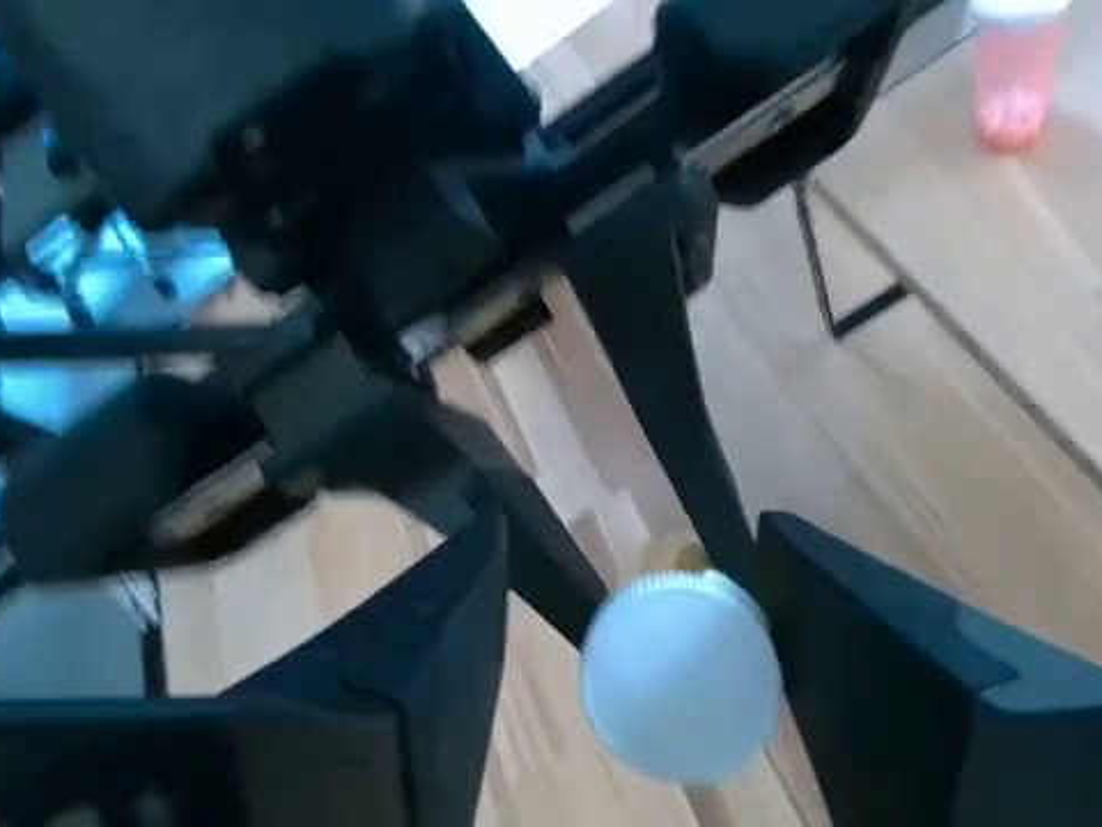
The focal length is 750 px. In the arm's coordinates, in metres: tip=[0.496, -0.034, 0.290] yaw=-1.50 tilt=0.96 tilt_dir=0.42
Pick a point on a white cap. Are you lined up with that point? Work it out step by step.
White cap: pixel (683, 674)
Where the gripper would land, going straight down: (814, 690)
Error right in the image ≈ 0.006 m (as if seen from straight overhead; perspective puts the point's pixel left of the landing spot)
Error up in the image ≈ -0.020 m (as if seen from straight overhead; perspective puts the point's pixel above the landing spot)
Image right, in the arm's axes = (cos(yaw), sin(yaw)) = (cos(-1.50), sin(-1.50)) = (0.071, -0.997)
Image up, in the arm's axes = (-sin(yaw), cos(yaw)) = (0.997, 0.071)
Move = error right × image right + error up × image up = 0.006 × (0.071, -0.997) + (-0.020) × (0.997, 0.071) = (-0.020, -0.007) m
New position = tip + move = (0.496, -0.034) + (-0.020, -0.007) = (0.476, -0.041) m
Distance to move = √((-0.020)² + (-0.007)²) = 0.021 m
Lined up (within 0.02 m)? 0.021 ≥ 0.02, so no
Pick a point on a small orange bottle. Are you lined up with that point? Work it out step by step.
Small orange bottle: pixel (1020, 81)
Where the gripper would land, going straight down: (814, 690)
Error right in the image ≈ 0.100 m
Error up in the image ≈ 0.178 m
Image right, in the arm's axes = (cos(yaw), sin(yaw)) = (cos(-1.50), sin(-1.50)) = (0.071, -0.997)
Image up, in the arm's axes = (-sin(yaw), cos(yaw)) = (0.997, 0.071)
Move = error right × image right + error up × image up = 0.100 × (0.071, -0.997) + 0.178 × (0.997, 0.071) = (0.185, -0.087) m
New position = tip + move = (0.496, -0.034) + (0.185, -0.087) = (0.681, -0.121) m
Distance to move = √(0.185² + (-0.087)²) = 0.204 m
Lined up (within 0.02 m)? 0.204 ≥ 0.02, so no
